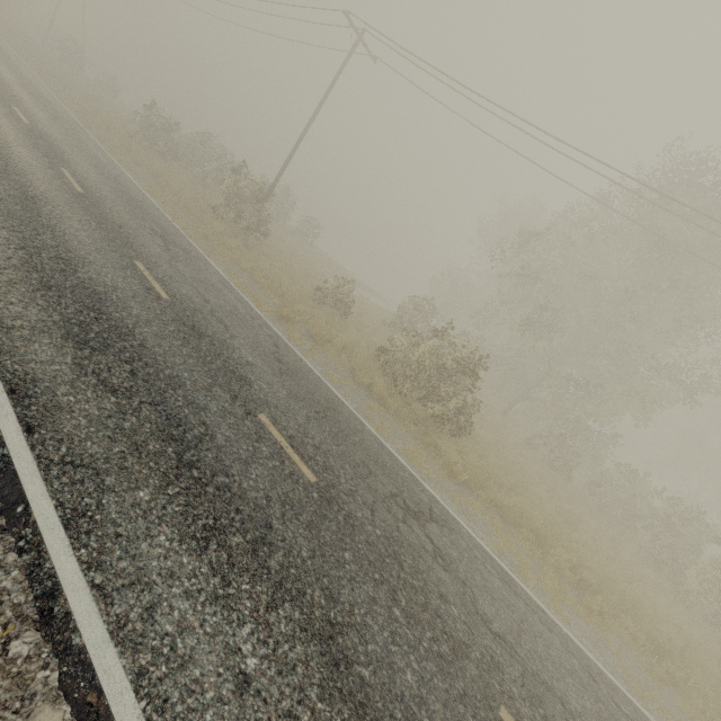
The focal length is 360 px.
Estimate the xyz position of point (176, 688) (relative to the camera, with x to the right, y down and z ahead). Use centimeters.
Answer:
(-164, 293, 322)

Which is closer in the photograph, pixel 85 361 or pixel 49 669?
pixel 49 669

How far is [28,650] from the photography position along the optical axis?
9.78 feet

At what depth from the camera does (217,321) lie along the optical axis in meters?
9.50

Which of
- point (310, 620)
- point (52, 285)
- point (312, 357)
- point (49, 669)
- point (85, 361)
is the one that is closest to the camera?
point (49, 669)

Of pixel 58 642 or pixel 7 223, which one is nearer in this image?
pixel 58 642

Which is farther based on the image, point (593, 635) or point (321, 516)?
point (593, 635)

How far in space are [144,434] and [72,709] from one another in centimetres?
301

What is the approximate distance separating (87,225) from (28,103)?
12.7 metres

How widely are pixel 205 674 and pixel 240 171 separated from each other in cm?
2195

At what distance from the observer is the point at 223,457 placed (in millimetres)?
5688

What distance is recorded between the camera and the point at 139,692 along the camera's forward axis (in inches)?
121

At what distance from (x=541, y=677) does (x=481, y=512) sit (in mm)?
4446

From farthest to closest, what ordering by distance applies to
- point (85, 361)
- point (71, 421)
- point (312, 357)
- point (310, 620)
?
point (312, 357)
point (85, 361)
point (71, 421)
point (310, 620)

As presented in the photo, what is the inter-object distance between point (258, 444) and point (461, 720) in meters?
4.70

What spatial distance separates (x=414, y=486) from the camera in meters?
8.76

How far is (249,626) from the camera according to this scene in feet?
13.0

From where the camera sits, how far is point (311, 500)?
6066 millimetres

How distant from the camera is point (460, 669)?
5.07m

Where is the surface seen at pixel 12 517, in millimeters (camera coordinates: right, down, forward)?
(-3489, 1578, 3619)

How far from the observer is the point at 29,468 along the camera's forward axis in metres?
4.00

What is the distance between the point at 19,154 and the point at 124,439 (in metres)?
11.5
